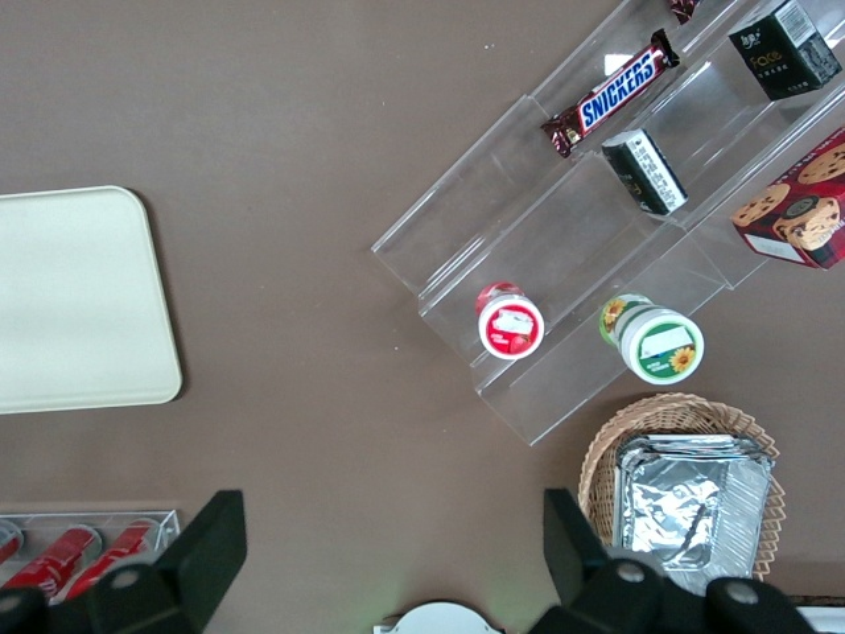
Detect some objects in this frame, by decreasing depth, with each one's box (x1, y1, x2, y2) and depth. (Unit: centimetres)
wicker basket: [578, 394, 786, 580]; 61.6 cm
clear plastic tiered shelf: [372, 0, 845, 444]; 58.0 cm
clear plastic bin: [372, 0, 755, 293]; 56.0 cm
chocolate candy bar: [541, 29, 680, 157]; 48.6 cm
small black box: [602, 129, 688, 215]; 41.6 cm
white round container: [477, 283, 544, 361]; 39.3 cm
white round container: [601, 295, 705, 386]; 37.1 cm

